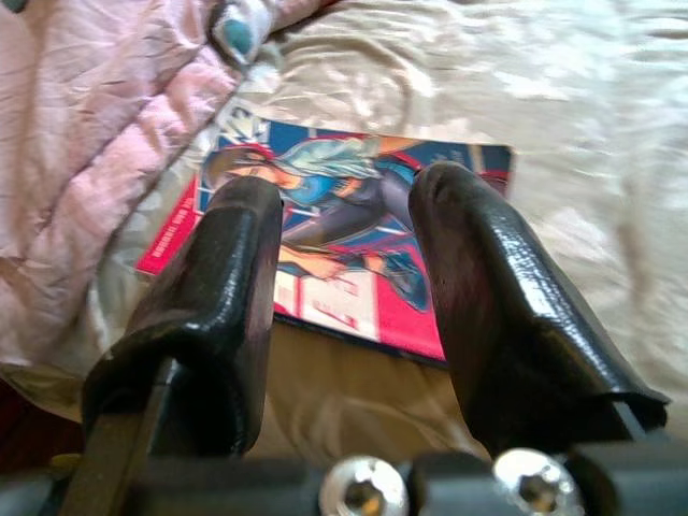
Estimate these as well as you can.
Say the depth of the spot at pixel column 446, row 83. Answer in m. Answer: 0.327 m
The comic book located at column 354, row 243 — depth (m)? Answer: 0.234 m
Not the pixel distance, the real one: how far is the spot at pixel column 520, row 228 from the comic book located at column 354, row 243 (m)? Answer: 0.170 m
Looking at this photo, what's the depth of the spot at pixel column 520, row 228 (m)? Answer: 0.066 m
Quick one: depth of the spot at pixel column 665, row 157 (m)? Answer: 0.267 m
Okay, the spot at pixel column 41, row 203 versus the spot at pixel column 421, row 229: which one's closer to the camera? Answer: the spot at pixel column 421, row 229
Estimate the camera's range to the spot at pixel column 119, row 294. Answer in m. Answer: 0.254 m
